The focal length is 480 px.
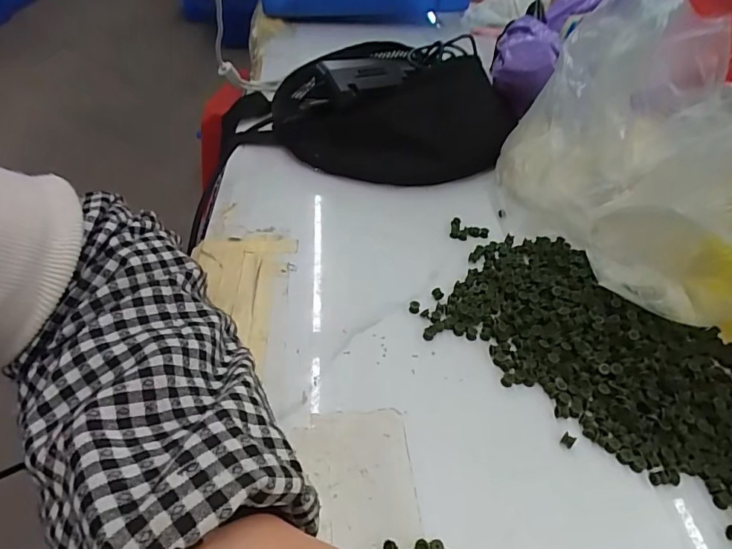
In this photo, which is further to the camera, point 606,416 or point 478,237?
point 478,237

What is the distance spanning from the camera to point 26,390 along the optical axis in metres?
0.218

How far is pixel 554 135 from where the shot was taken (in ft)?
1.170

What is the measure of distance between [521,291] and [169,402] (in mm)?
255

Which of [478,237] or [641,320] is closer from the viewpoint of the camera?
[641,320]

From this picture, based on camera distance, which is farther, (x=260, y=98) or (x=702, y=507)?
(x=260, y=98)

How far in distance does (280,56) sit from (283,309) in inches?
17.91

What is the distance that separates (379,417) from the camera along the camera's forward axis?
0.284 m

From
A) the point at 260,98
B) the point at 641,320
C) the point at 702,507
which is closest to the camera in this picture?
the point at 702,507

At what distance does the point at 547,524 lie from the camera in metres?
0.248

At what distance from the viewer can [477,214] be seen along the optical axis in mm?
421

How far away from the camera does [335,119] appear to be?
0.460m

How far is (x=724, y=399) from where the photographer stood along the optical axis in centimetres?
30.1

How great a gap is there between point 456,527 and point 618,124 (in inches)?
12.04

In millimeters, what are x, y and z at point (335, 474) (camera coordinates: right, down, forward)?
(-16, 109, 259)

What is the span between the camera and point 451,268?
375 millimetres

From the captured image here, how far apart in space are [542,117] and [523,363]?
0.630 feet

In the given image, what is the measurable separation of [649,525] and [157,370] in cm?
25.9

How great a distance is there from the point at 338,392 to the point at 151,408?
0.128 m

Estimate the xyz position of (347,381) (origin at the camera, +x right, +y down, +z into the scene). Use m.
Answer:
(-0.011, 0.068, 0.299)

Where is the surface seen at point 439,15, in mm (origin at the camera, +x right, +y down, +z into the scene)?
(122, -430, 791)

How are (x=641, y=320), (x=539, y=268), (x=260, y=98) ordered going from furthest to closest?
1. (x=260, y=98)
2. (x=539, y=268)
3. (x=641, y=320)

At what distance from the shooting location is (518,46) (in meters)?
0.536
